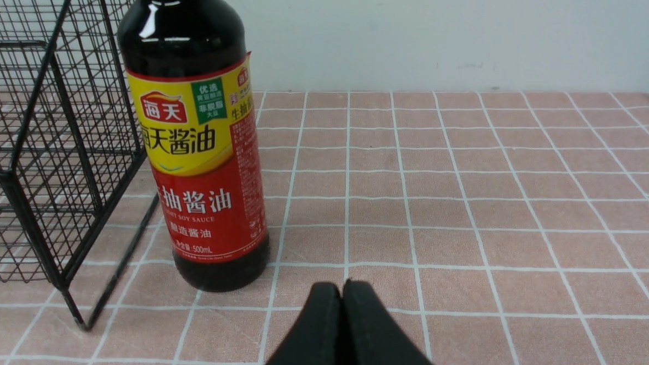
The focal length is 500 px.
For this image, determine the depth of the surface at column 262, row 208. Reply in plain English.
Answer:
It's 33.0 cm away.
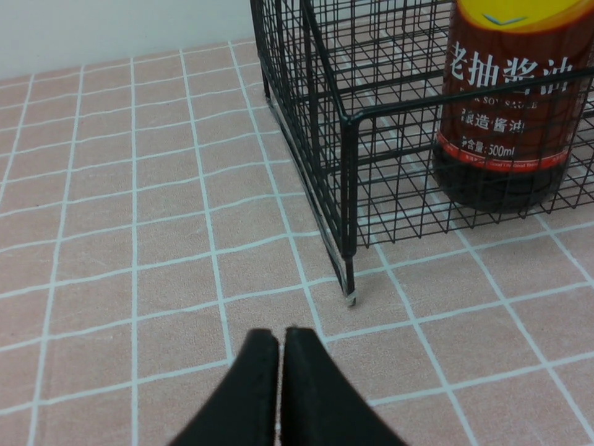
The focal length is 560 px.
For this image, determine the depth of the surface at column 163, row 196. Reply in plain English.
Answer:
It's 41.3 cm away.
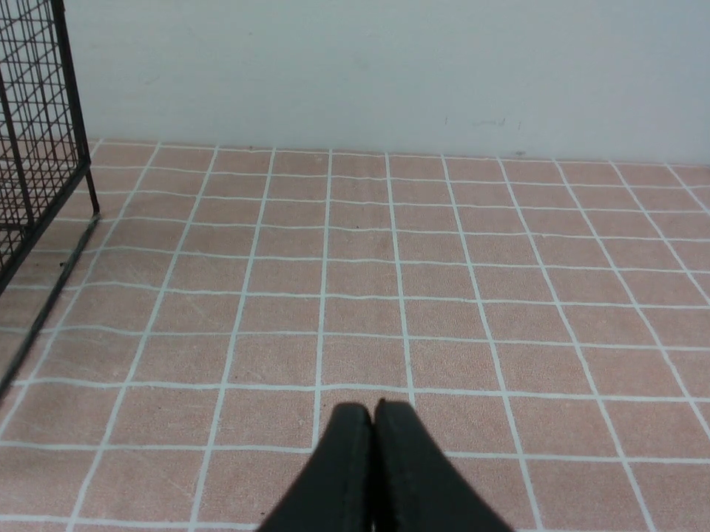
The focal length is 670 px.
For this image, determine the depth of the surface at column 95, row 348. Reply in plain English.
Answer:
It's 36.9 cm away.
